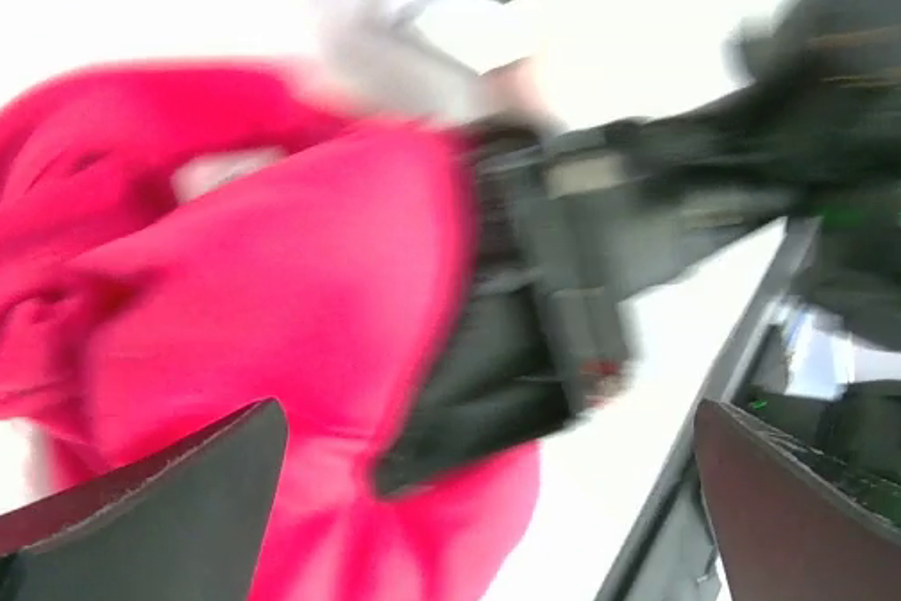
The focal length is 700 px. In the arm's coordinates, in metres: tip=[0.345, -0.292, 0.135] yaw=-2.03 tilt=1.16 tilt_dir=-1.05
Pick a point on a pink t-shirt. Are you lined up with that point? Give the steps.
Pink t-shirt: pixel (242, 306)
Spot straight below the gripper: (297, 394)
Offset right in the picture ≈ -0.016 m
Offset up in the picture ≈ 0.024 m
Picture right, in the arm's axes = (cos(yaw), sin(yaw)) = (cos(-2.03), sin(-2.03)) = (-0.443, -0.896)
Picture up, in the arm's axes = (-sin(yaw), cos(yaw)) = (0.896, -0.443)
Move = offset right × picture right + offset up × picture up = -0.016 × (-0.443, -0.896) + 0.024 × (0.896, -0.443) = (0.029, 0.004) m
Goal = tip + move = (0.345, -0.292) + (0.029, 0.004) = (0.374, -0.288) m
Length of the move = √(0.029² + 0.004²) = 0.029 m
Lined up (within 0.02 m)? 0.029 ≥ 0.02, so no
